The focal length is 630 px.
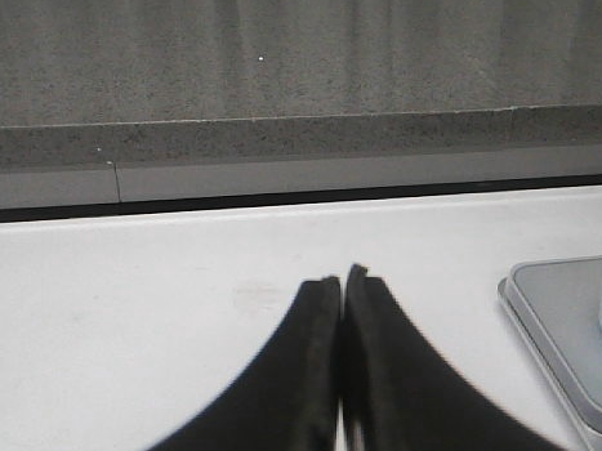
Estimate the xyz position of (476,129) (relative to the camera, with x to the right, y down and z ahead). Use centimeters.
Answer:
(16.6, -9.0, 58.4)

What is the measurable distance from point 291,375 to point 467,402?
2.3cm

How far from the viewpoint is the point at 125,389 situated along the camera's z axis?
438 millimetres

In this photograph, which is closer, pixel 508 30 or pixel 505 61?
pixel 505 61

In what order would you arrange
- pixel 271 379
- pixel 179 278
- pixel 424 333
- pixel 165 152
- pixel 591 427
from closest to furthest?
pixel 271 379 → pixel 591 427 → pixel 424 333 → pixel 179 278 → pixel 165 152

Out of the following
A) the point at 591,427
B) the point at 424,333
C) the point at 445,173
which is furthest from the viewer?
the point at 445,173

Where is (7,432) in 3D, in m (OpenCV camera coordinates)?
(-0.178, 0.125, 0.413)

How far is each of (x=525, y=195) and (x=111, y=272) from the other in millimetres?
403

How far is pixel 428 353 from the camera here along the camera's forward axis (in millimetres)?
91

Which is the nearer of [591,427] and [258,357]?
[258,357]

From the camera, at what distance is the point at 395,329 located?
9.9 cm

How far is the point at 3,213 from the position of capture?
0.597m

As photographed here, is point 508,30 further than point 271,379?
Yes

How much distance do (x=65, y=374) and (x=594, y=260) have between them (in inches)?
15.48

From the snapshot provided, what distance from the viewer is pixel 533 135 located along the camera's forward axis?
0.598m

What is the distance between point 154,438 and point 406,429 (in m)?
0.367

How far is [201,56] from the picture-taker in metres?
0.695

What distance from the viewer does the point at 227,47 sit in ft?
2.364

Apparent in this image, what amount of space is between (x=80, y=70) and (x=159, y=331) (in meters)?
0.318

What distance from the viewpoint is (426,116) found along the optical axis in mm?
571

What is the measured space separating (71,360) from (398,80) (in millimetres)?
393

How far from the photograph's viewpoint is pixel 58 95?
598 mm

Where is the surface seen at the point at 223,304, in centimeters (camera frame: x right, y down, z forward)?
(-6.0, 6.1, 50.5)
